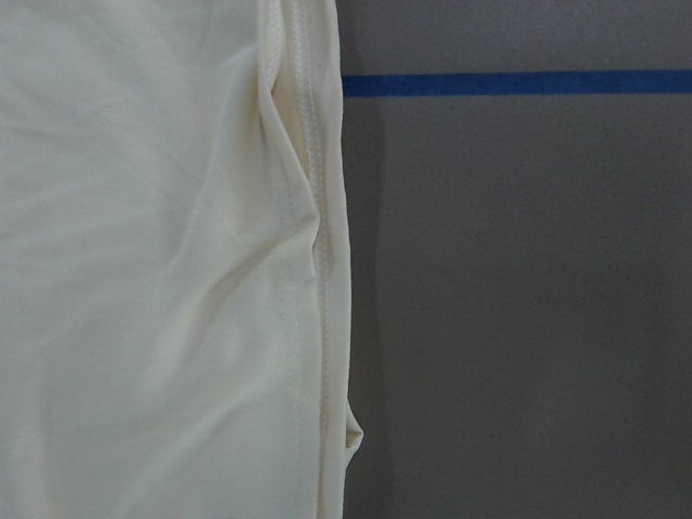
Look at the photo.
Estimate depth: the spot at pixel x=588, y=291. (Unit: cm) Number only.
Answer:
22.2
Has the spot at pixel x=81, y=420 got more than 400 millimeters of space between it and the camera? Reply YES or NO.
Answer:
NO
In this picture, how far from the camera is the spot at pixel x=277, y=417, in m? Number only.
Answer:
0.241
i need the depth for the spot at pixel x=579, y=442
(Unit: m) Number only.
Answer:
0.225
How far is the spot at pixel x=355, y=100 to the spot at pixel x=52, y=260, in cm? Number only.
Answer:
17.6
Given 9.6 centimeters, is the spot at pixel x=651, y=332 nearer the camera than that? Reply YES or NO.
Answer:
NO
